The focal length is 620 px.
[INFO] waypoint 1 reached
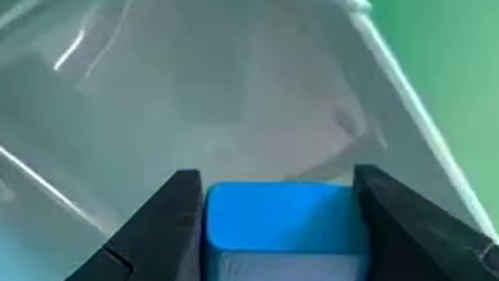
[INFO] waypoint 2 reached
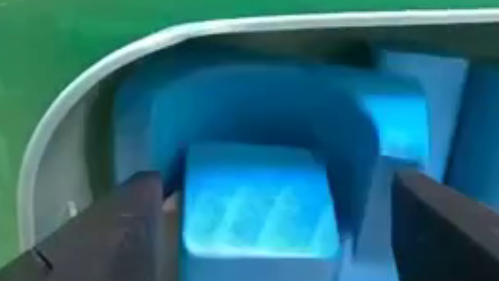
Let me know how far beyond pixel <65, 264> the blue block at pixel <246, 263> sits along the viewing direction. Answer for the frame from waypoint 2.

~4.4 centimeters

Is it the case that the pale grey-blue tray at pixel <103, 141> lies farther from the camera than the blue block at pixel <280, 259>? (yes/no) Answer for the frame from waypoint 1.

yes

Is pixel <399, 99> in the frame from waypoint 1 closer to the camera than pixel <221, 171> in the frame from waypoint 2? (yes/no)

no

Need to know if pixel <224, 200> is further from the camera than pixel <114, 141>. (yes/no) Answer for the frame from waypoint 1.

no

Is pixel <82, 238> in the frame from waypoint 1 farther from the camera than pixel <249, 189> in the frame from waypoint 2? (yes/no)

yes

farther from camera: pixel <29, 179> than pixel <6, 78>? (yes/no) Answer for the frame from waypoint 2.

no

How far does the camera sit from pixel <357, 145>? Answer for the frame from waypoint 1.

~17.1 centimeters

